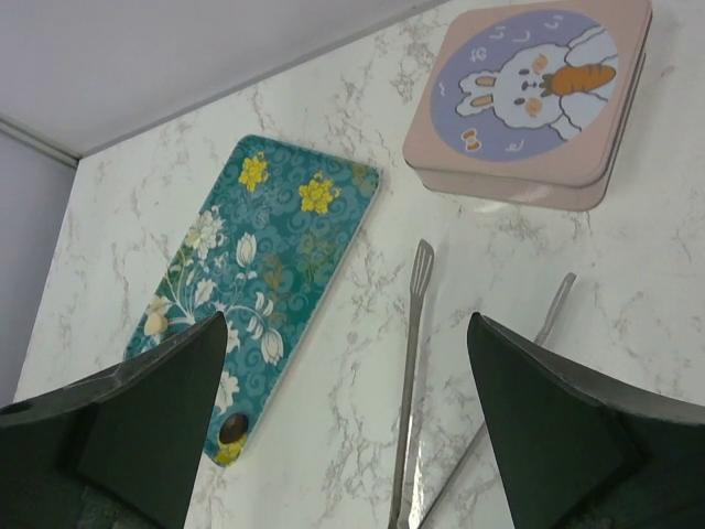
Can you tell if point (359, 485) is more than 30 inches away from the camera? Yes or no?
Answer: no
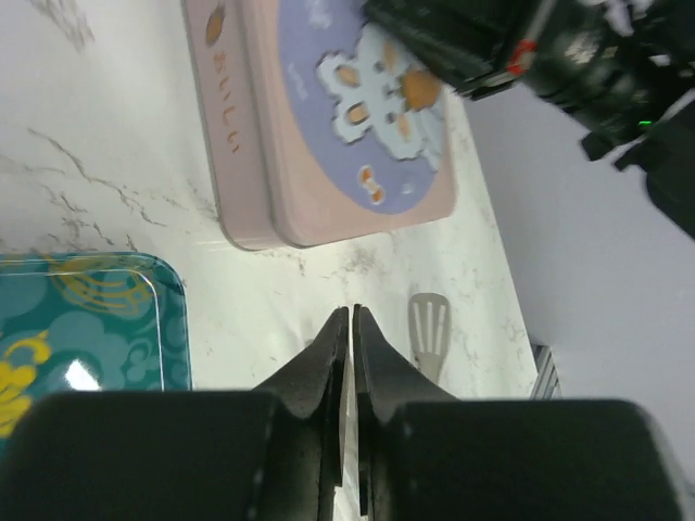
Can you tell if point (88, 169) is more than 14 inches away from the camera? Yes or no?
Answer: no
